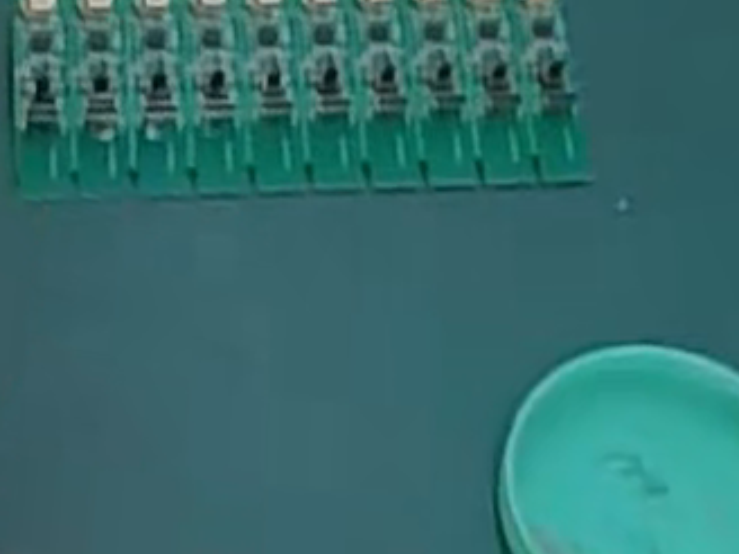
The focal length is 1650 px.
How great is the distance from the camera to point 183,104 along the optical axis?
395mm

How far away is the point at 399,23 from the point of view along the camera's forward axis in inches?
16.17

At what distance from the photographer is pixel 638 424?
36.2 cm

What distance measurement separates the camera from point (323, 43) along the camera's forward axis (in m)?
0.41

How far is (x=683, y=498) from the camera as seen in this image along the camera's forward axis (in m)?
0.36

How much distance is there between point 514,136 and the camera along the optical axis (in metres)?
0.41

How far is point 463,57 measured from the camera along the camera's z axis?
1.344 feet

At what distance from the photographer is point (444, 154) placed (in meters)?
0.40
